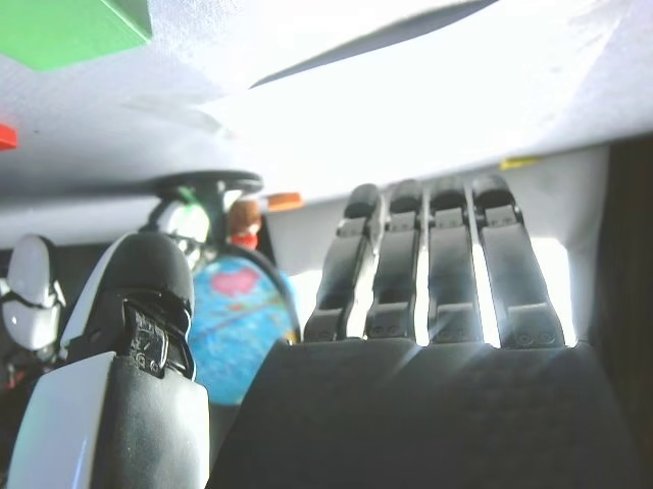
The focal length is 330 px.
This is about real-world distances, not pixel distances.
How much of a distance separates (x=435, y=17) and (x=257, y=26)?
0.192 feet

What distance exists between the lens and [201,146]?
20.4cm

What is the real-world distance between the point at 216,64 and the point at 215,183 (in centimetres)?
19.1

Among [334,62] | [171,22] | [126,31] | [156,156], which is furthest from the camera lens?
[156,156]

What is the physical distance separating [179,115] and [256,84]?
1.79 inches

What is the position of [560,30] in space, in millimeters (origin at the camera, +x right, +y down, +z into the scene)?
(85, -88, 128)

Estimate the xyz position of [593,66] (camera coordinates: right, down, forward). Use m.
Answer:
(0.129, -0.097, 0.169)

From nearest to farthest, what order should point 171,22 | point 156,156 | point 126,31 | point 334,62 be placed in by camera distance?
1. point 126,31
2. point 171,22
3. point 334,62
4. point 156,156

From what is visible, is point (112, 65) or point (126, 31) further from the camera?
point (112, 65)

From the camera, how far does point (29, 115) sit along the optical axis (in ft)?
0.432

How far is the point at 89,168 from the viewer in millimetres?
211

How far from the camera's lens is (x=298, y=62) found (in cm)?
12.6

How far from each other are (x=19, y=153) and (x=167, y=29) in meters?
0.137

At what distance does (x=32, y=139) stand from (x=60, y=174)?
0.068m

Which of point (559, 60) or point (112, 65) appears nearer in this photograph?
point (112, 65)

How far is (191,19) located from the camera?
0.309ft

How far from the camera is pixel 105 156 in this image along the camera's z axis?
19.3cm

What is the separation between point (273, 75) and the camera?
13.3 centimetres

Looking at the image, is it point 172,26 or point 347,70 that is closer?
point 172,26

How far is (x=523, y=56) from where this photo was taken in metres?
0.148

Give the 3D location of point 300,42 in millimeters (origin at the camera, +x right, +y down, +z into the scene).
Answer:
(-15, -73, 113)

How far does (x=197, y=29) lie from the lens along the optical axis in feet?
0.322

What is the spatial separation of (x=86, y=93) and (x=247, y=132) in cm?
8.1
